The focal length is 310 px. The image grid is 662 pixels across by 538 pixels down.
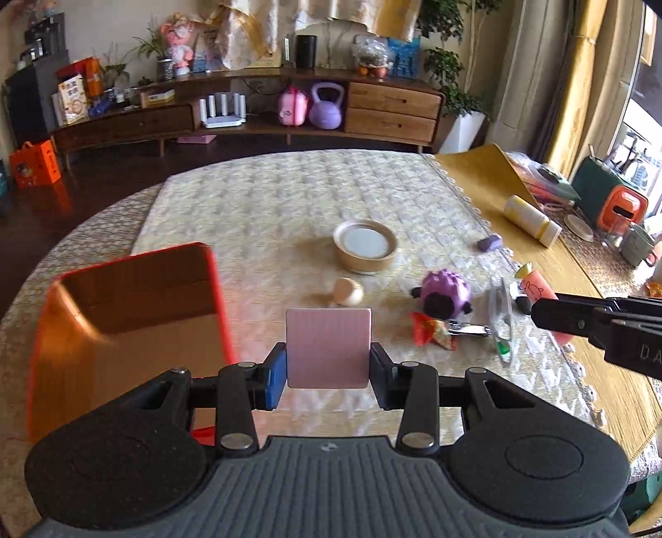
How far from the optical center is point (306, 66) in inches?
58.87

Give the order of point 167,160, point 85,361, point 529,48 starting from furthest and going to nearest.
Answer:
point 167,160 > point 529,48 > point 85,361

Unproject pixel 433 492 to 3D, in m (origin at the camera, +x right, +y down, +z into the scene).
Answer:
(0.019, 0.040, 0.045)

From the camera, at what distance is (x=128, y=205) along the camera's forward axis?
1.439 ft

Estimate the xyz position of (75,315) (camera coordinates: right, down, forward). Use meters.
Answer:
(-0.280, 0.043, 0.259)

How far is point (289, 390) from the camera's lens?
0.828 ft

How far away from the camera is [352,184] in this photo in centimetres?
50.4

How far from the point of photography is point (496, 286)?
0.35m

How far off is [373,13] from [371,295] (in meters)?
1.71

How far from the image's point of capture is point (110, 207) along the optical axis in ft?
1.42

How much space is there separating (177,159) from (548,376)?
1.93m

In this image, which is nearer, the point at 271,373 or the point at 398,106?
the point at 271,373

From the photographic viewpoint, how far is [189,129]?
1506 mm

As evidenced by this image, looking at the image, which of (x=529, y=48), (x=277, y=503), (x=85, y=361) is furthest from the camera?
(x=529, y=48)

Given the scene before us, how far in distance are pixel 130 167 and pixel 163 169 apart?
0.878 ft

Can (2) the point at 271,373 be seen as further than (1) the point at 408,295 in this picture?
No

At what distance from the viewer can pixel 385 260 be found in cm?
34.5

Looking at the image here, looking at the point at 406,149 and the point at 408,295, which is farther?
the point at 406,149

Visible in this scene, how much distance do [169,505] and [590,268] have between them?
0.65 metres

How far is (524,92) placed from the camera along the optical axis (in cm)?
125.1

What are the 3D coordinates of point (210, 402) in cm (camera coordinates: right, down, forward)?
(-3.8, 4.0, 8.9)

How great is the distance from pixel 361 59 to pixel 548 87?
1.08m

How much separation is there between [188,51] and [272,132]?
80.3cm
